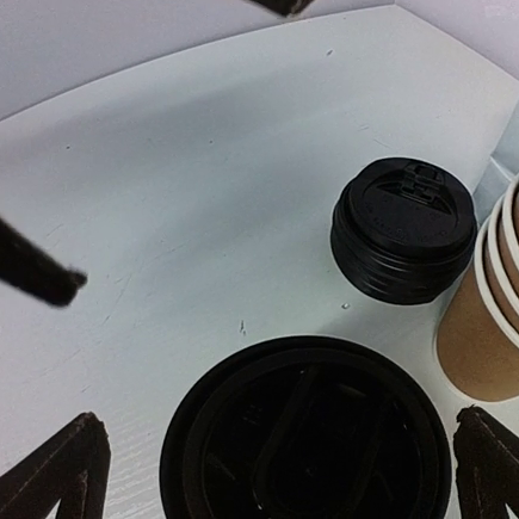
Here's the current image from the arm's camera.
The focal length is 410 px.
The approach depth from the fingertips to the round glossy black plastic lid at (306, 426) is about 1.2 centimeters.
